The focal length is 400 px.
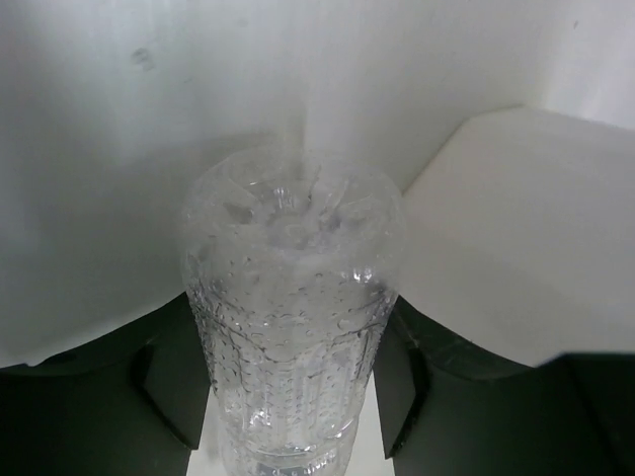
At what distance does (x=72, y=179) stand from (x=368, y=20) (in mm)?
106

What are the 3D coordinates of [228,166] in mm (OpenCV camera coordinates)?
(-29, -23, 129)

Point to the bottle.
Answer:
[291, 299]

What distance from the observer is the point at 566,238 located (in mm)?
162

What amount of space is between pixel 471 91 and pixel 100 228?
6.95 inches

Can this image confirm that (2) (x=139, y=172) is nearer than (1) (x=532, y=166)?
Yes

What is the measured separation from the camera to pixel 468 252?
18.0 centimetres

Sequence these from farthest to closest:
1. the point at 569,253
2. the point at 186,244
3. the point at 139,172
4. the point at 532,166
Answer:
the point at 532,166 → the point at 569,253 → the point at 186,244 → the point at 139,172

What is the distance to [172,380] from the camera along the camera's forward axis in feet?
0.309

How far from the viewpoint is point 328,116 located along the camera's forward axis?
0.485 ft

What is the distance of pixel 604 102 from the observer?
33.0 cm

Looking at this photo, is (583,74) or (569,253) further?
(583,74)

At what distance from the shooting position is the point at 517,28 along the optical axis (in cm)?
19.3

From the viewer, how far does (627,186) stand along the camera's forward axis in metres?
0.166

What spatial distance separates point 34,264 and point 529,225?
0.181 meters

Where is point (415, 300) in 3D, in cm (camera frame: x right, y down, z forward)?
(4.8, 3.1, 19.6)

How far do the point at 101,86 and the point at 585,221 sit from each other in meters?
0.178

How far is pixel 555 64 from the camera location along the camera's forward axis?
0.238m
